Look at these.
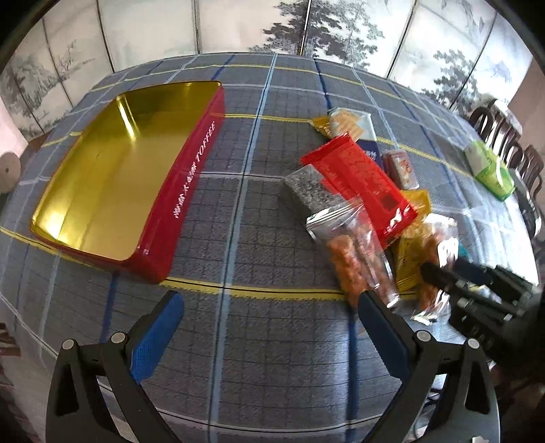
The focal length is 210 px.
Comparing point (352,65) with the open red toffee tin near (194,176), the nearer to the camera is the open red toffee tin near (194,176).
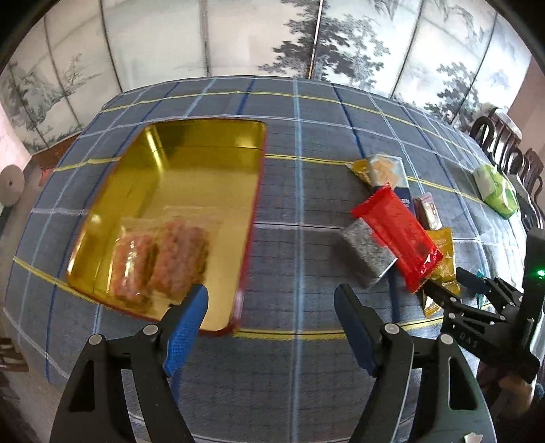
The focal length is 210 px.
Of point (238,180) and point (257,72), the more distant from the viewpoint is point (257,72).
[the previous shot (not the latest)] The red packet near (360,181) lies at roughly 17.2 cm from the camera.
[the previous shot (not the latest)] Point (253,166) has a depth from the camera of 20.7 cm.
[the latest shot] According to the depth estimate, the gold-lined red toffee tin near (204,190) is 23.8 cm from the camera.
